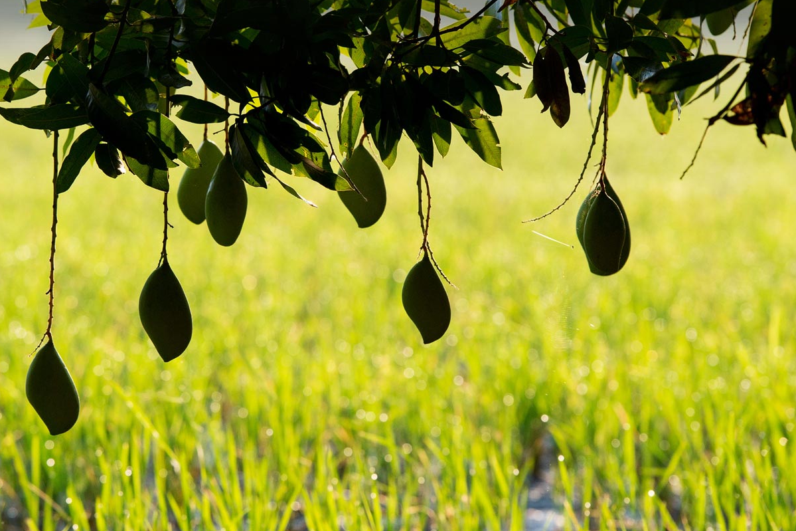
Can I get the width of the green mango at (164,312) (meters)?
0.06 m.
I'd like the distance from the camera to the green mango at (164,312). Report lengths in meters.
1.58 m.
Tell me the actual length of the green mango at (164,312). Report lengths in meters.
0.11 m.
